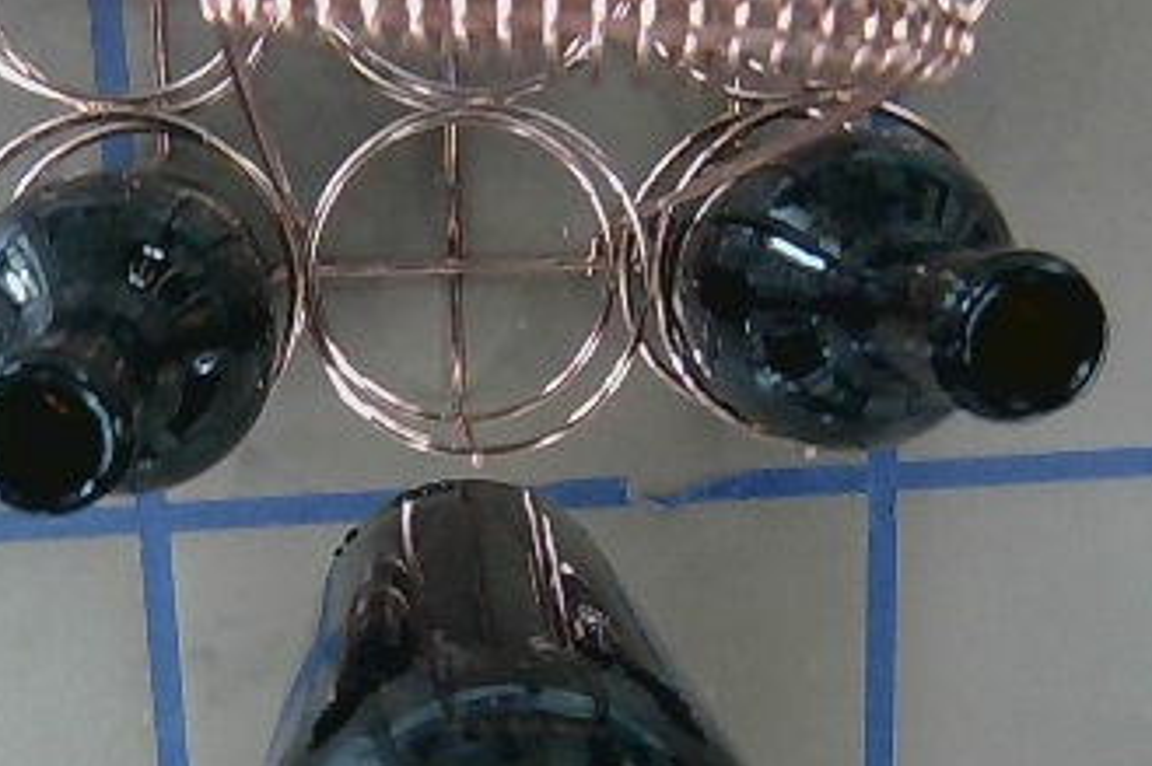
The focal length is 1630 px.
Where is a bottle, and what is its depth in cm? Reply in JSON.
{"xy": [856, 299], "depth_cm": 32.8}
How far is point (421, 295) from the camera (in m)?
0.510
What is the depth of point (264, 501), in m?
0.524
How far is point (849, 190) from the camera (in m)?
0.344
